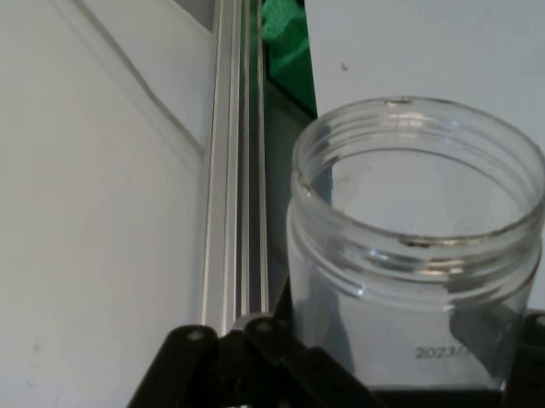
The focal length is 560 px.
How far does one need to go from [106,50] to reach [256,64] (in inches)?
8.47

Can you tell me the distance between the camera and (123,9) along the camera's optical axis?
732 mm

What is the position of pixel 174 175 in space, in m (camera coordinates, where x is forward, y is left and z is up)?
(0.665, 0.117, 0.034)

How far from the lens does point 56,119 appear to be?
1.870ft

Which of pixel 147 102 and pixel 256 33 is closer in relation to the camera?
pixel 147 102

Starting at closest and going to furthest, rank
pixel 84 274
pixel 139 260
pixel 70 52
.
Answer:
pixel 84 274 → pixel 139 260 → pixel 70 52

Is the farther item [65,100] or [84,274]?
[65,100]

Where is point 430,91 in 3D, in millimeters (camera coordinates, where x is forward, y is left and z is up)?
(462, -130, 93)

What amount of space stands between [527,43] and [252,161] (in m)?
0.33

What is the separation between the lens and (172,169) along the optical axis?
2.189 ft

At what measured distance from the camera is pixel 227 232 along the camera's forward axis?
583 millimetres

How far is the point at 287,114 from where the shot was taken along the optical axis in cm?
98.5

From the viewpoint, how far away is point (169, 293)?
1.876 ft

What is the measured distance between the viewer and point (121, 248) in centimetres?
55.6

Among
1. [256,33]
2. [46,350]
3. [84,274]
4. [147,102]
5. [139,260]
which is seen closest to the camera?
[46,350]

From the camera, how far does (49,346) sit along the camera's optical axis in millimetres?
457

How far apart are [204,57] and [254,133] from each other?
0.665 feet

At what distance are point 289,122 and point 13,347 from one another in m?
0.64

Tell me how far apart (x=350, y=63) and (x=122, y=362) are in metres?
0.36

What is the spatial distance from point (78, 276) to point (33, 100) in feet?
0.61

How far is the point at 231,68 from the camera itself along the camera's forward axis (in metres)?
0.76

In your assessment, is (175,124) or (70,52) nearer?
(70,52)

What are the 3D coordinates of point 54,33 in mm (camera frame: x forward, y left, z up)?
(619, 239, 188)
